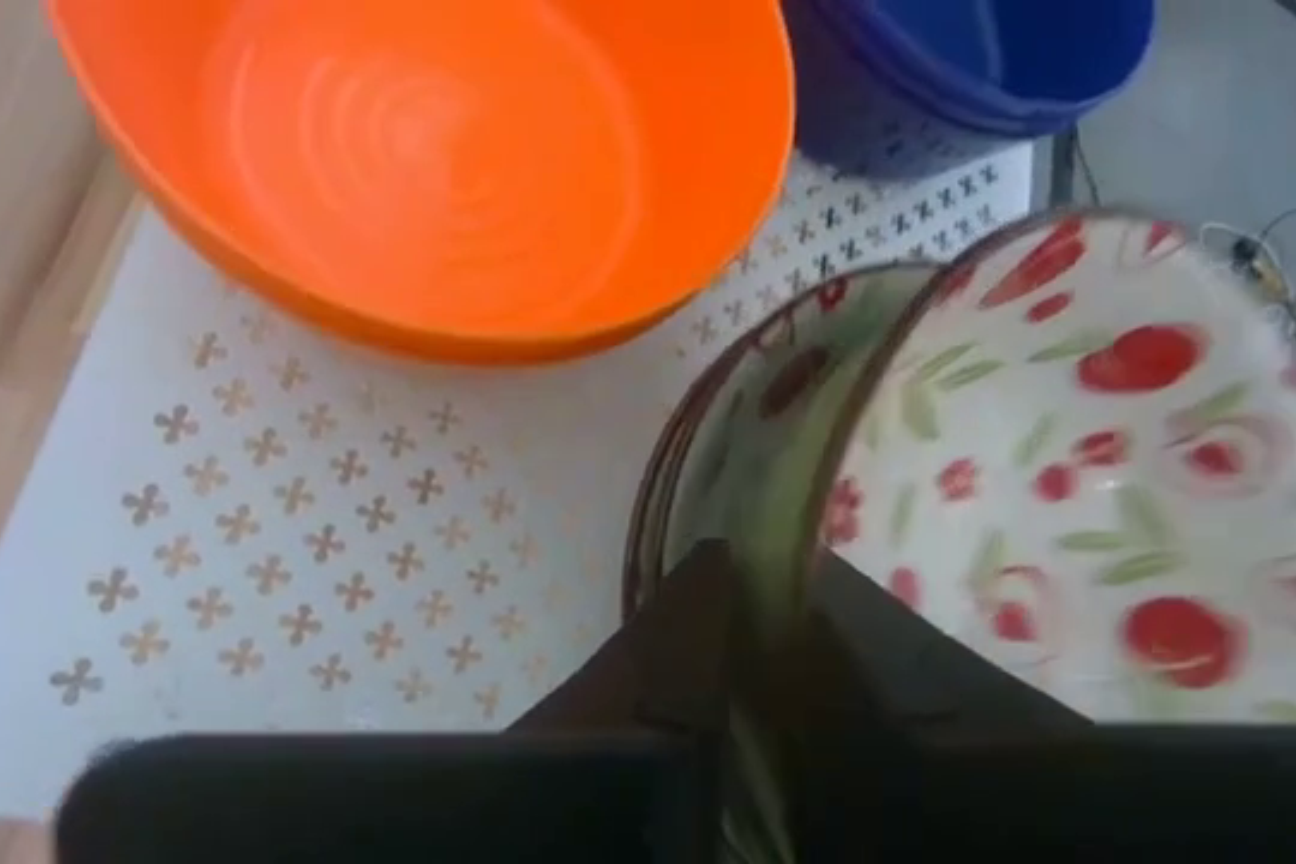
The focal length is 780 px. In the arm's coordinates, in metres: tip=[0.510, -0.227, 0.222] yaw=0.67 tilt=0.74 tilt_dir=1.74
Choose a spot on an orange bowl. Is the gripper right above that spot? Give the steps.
Orange bowl: at (469, 171)
Going straight down, the gripper lands at: (607, 601)
Offset right in the picture ≈ -0.039 m
Offset up in the picture ≈ 0.084 m
Picture right, in the arm's axes = (cos(yaw), sin(yaw)) = (cos(0.67), sin(0.67)) = (0.784, 0.621)
Picture up, in the arm's axes = (-sin(yaw), cos(yaw)) = (-0.621, 0.784)
Move = offset right × picture right + offset up × picture up = -0.039 × (0.784, 0.621) + 0.084 × (-0.621, 0.784) = (-0.083, 0.042) m
Goal = tip + move = (0.510, -0.227) + (-0.083, 0.042) = (0.427, -0.185) m
Length of the move = √((-0.083)² + 0.042²) = 0.093 m
Lined up (within 0.02 m)? 0.093 ≥ 0.02, so no
